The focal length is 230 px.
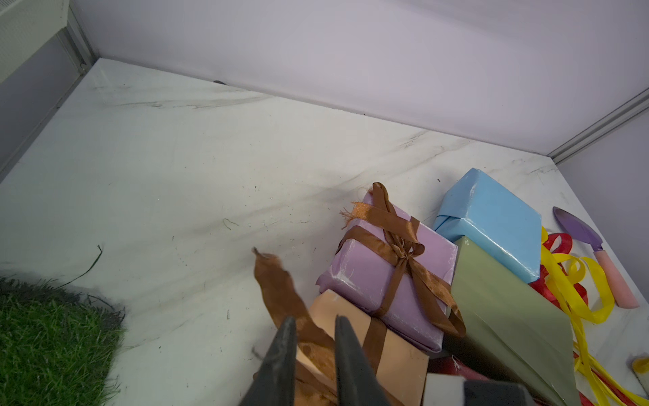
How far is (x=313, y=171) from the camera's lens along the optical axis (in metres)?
0.409

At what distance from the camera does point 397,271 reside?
264mm

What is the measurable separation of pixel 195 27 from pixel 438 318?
0.560 metres

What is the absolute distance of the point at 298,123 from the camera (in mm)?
458

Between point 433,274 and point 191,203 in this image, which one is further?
point 191,203

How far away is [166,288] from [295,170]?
0.787 ft

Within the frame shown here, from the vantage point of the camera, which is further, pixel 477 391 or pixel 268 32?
pixel 268 32

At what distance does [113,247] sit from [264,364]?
0.305 m

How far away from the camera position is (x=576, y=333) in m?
0.361

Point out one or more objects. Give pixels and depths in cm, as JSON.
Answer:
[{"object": "tied brown bow", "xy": [404, 253], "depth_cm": 27.5}]

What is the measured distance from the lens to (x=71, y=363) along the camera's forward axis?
0.206 meters

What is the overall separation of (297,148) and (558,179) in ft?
2.350

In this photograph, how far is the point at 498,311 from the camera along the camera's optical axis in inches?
11.49

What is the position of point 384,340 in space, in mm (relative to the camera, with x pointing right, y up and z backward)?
(68, -137, -238)

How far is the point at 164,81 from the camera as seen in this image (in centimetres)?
42.0

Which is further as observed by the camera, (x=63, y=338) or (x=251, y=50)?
(x=251, y=50)

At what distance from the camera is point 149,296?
259 mm

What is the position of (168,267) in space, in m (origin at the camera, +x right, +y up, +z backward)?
(-0.184, -0.077, -0.278)
